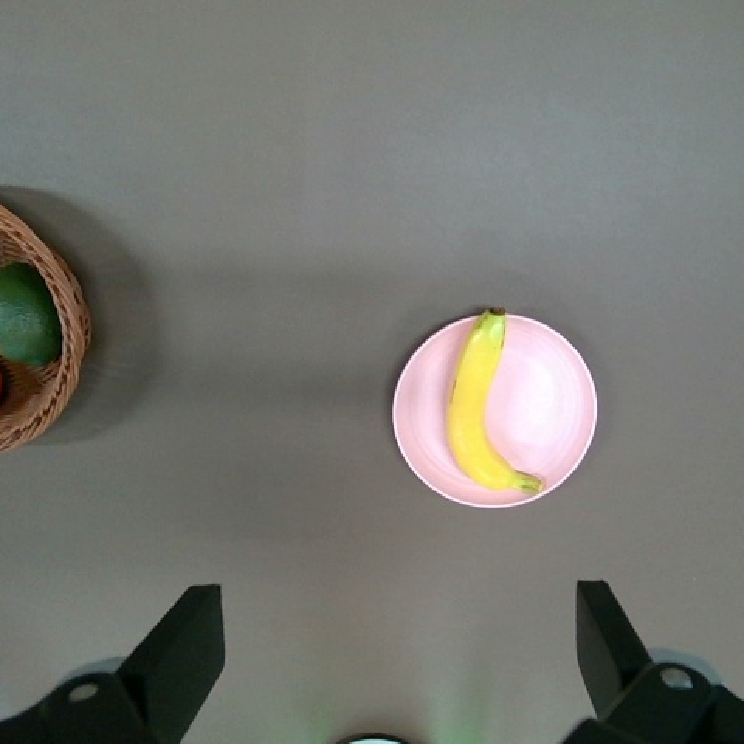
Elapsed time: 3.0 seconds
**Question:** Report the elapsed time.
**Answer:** The elapsed time is 3.0 seconds.

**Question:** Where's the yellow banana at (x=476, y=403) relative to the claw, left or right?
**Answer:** right

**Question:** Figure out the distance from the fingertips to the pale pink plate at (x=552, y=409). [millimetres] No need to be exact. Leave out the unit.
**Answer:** 446

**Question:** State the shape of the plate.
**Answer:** Round

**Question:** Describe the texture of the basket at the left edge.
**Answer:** The basket has a woven, wicker-like texture with a braided rim.

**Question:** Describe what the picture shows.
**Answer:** A robot gripper's view looks down on a gray surface with a banana on a pink plate and, at the left edge, part of a woven basket holding a green fruit-like item.

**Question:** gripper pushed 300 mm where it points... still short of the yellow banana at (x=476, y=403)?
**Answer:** Yes

